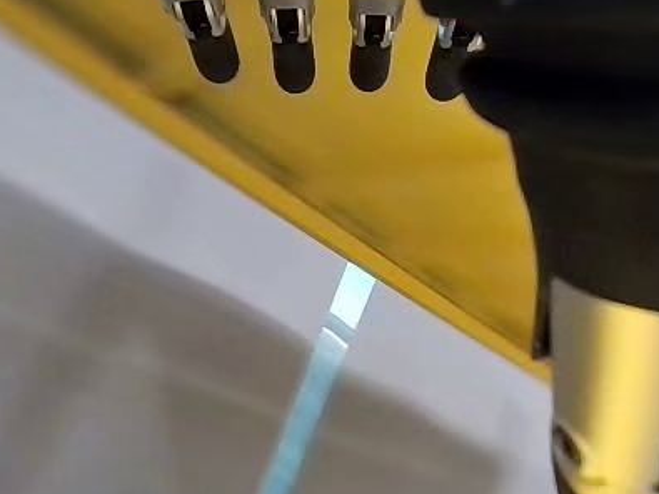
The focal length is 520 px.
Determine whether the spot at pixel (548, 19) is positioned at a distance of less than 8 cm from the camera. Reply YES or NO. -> YES
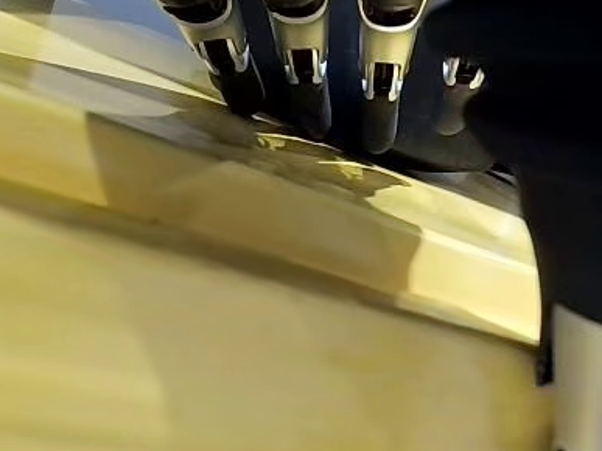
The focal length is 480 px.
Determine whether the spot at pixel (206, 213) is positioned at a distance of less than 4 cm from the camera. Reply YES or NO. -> NO
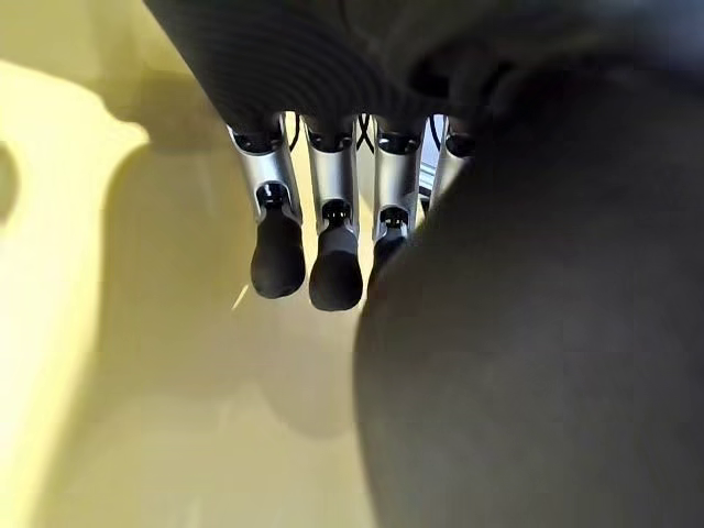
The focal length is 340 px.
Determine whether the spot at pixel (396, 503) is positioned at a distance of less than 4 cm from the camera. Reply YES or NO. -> NO
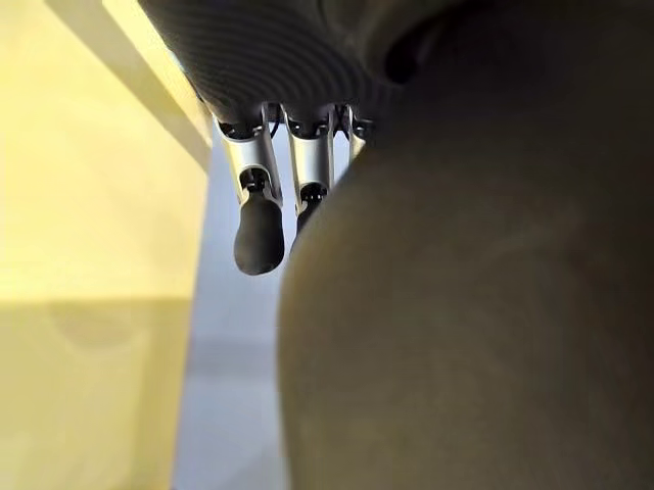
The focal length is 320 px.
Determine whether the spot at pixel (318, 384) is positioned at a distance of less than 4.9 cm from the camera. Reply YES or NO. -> NO
